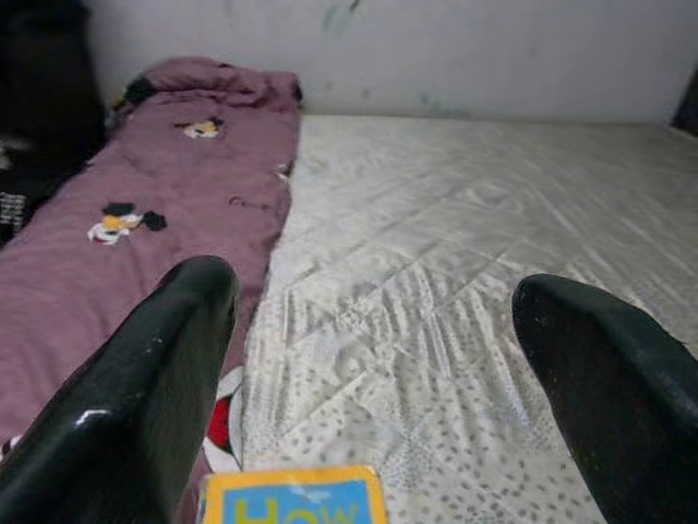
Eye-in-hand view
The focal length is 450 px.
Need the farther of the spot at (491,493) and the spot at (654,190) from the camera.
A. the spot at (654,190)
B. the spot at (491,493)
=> A
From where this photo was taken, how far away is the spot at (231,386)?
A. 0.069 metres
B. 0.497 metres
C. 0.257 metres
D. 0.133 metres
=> B
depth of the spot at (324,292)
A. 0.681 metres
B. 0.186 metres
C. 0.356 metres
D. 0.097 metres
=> A
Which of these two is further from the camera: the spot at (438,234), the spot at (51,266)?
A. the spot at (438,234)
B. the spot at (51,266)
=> A
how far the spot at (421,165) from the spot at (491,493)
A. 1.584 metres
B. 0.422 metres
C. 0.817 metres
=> C
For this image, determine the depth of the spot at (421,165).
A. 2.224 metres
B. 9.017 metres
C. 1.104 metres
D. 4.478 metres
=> C
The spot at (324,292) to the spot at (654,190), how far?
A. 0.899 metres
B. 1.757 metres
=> A
